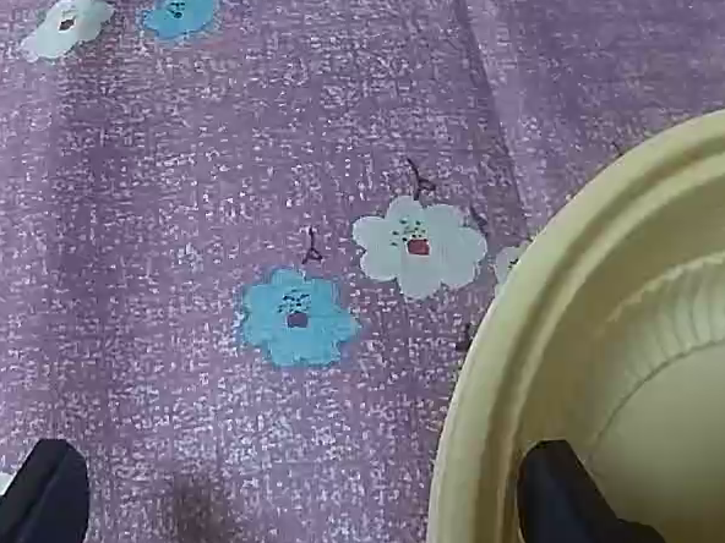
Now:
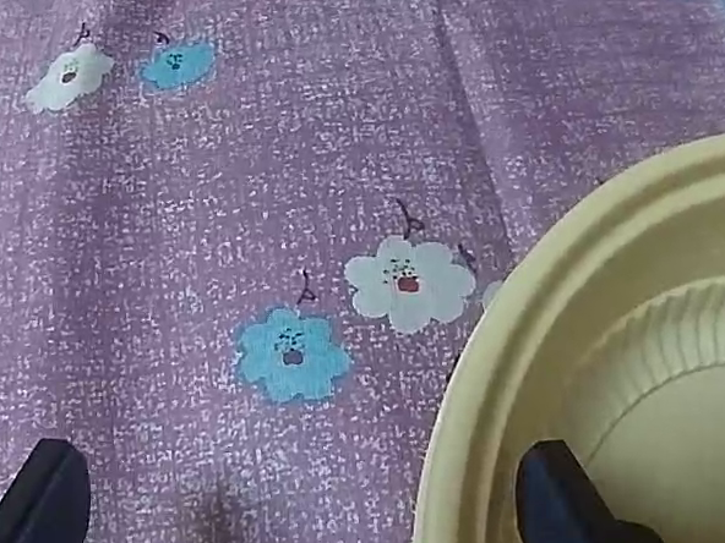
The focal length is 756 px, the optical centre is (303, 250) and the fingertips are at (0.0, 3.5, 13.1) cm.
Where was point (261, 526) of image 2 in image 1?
[262, 496]
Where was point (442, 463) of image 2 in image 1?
[460, 439]
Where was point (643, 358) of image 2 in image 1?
[657, 332]
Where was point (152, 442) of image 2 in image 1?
[149, 406]
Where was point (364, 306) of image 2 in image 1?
[372, 268]
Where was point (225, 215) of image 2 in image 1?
[228, 171]
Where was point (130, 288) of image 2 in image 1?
[127, 244]
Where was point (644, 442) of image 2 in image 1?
[657, 416]
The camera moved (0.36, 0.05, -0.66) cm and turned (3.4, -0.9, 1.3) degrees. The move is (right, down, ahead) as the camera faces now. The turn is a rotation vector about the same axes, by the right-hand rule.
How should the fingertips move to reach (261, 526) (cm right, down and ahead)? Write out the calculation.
Same point in image 1: (262, 496)
Lens distortion: too large to triangulate
Estimated depth ≈ 14.0 cm
Right of the camera ≈ -0.8 cm
Down from the camera ≈ 5.4 cm
Offset = (right, down, depth) - fingertips = (-0.8, 5.4, 14.0) - (0.0, 3.5, 13.1) = (-0.8, 1.9, 0.9) cm
Would the fingertips close on that exact spot? no
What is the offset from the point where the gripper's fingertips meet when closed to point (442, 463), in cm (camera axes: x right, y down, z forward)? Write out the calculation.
Same point in image 1: (460, 439)
Lens distortion: small
With the camera's turn undone = (460, 439) rotated by (-3.4, 0.9, -1.3) degrees = (480, 484)
Disparity in x = 480 - 442 = 38 px
Pixels from centre = 480 - 303 = 177 px
Depth = (focal length · move right - pixels from centre · move ahead) / disparity = (756 · 0.36 - 177 · (-0.66)) / 38 = (272.16 - (-116.82)) / 38 = 388.98 / 38 = 10.2 cm
Right of the camera ≈ 2.0 cm
Down from the camera ≈ 3.0 cm
Offset = (right, down, depth) - fingertips = (2.0, 3.0, 10.2) - (0.0, 3.5, 13.1) = (2.0, -0.5, -2.9) cm
Would the fingertips close on that exact spot? maybe
